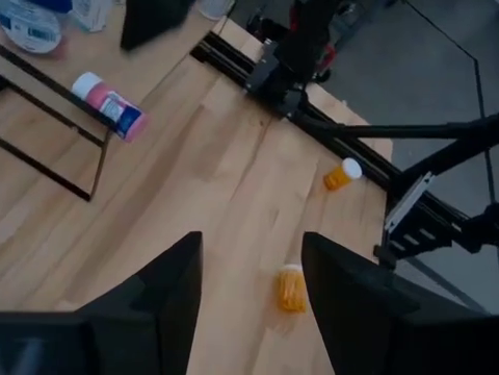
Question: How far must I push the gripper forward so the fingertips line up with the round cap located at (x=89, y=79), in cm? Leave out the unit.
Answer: 27.1

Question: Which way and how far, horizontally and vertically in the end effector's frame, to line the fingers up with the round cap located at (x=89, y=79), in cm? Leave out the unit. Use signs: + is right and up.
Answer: -15.2, 4.5

